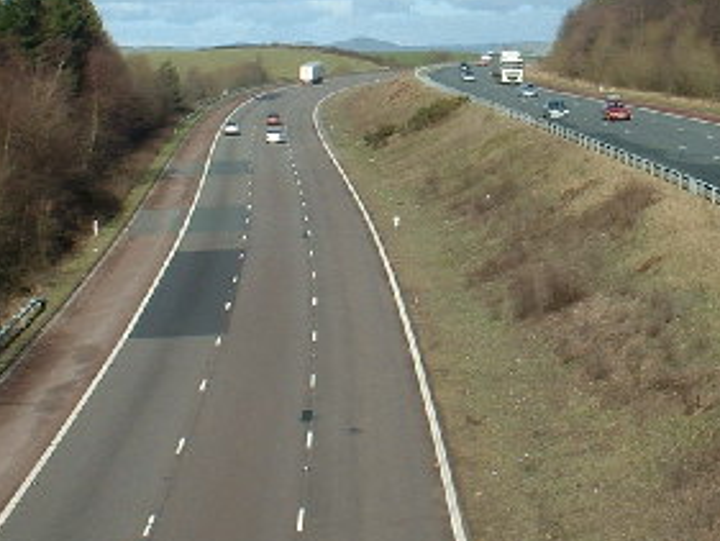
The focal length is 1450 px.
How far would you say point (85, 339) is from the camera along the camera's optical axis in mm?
46044

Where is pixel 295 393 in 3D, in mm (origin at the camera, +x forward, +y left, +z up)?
(37322, 1609, -3102)

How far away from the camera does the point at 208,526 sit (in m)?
27.2

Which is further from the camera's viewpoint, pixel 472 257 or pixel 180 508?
pixel 472 257

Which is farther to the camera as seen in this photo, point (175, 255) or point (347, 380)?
point (175, 255)

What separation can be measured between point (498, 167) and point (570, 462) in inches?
1734

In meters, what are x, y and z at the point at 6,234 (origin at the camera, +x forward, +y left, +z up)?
(56.80, 13.62, 1.43)

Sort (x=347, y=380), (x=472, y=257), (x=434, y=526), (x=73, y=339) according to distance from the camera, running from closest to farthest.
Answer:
(x=434, y=526)
(x=347, y=380)
(x=73, y=339)
(x=472, y=257)

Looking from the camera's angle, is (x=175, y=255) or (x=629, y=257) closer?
(x=629, y=257)

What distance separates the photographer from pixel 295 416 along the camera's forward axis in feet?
115

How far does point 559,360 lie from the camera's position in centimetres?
3791

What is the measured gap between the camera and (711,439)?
2818 cm

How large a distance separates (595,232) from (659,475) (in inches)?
932

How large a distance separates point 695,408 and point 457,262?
25792mm

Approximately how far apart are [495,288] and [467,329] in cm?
510

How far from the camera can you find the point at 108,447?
110 ft

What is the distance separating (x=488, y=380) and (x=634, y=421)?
6.91m

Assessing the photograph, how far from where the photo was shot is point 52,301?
172ft

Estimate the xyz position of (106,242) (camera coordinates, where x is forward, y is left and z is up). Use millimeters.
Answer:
(66050, 11398, 1310)

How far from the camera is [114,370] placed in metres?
41.5

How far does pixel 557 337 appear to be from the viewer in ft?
131

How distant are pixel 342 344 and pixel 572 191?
1893 cm

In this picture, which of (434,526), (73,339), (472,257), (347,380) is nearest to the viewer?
(434,526)
